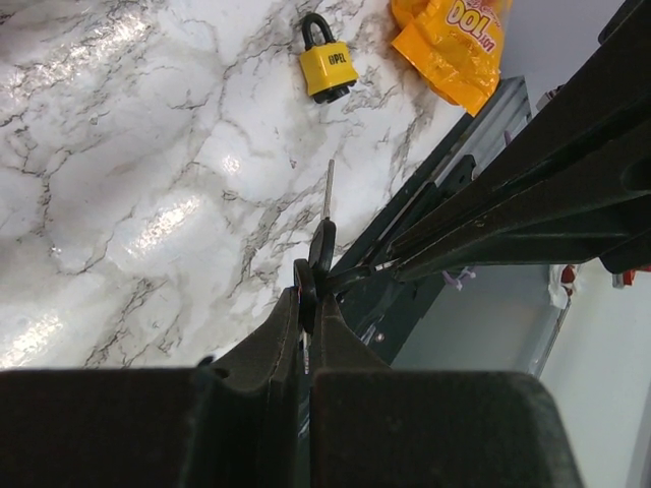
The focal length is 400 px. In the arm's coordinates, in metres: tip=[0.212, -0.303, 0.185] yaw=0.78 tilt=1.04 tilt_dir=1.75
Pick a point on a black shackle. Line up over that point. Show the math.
Black shackle: at (312, 17)
Where the gripper would land: (146, 261)
Gap right in the image ≈ 0.133 m
Gap up in the image ≈ 0.196 m
Image right, in the arm's axes = (cos(yaw), sin(yaw)) = (cos(0.78), sin(0.78)) = (0.711, 0.703)
Image up, in the arm's axes = (-sin(yaw), cos(yaw)) = (-0.703, 0.711)
Move = gap right · image right + gap up · image up = 0.133 · (0.711, 0.703) + 0.196 · (-0.703, 0.711) = (-0.043, 0.233) m
Target = tip + move = (0.212, -0.303) + (-0.043, 0.233) = (0.169, -0.070) m
Distance to move = √((-0.043)² + 0.233²) = 0.237 m
Lined up before the move (within 0.02 m)? 0.237 ≥ 0.02, so no
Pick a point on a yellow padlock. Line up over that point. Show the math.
Yellow padlock: at (327, 63)
Where the gripper would land: (146, 261)
Gap right in the image ≈ 0.137 m
Gap up in the image ≈ 0.156 m
Image right, in the arm's axes = (cos(yaw), sin(yaw)) = (cos(0.78), sin(0.78)) = (0.711, 0.703)
Image up, in the arm's axes = (-sin(yaw), cos(yaw)) = (-0.703, 0.711)
Move = gap right · image right + gap up · image up = 0.137 · (0.711, 0.703) + 0.156 · (-0.703, 0.711) = (-0.012, 0.207) m
Target = tip + move = (0.212, -0.303) + (-0.012, 0.207) = (0.200, -0.096) m
Distance to move = √((-0.012)² + 0.207²) = 0.207 m
Lined up before the move (within 0.02 m)? 0.207 ≥ 0.02, so no
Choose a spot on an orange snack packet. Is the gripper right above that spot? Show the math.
Orange snack packet: at (451, 38)
Where the gripper would land: (146, 261)
Gap right in the image ≈ 0.282 m
Gap up in the image ≈ 0.210 m
Image right, in the arm's axes = (cos(yaw), sin(yaw)) = (cos(0.78), sin(0.78)) = (0.711, 0.703)
Image up, in the arm's axes = (-sin(yaw), cos(yaw)) = (-0.703, 0.711)
Move = gap right · image right + gap up · image up = 0.282 · (0.711, 0.703) + 0.210 · (-0.703, 0.711) = (0.053, 0.348) m
Target = tip + move = (0.212, -0.303) + (0.053, 0.348) = (0.265, 0.045) m
Distance to move = √(0.053² + 0.348²) = 0.352 m
Lined up (within 0.02 m)? 0.352 ≥ 0.02, so no
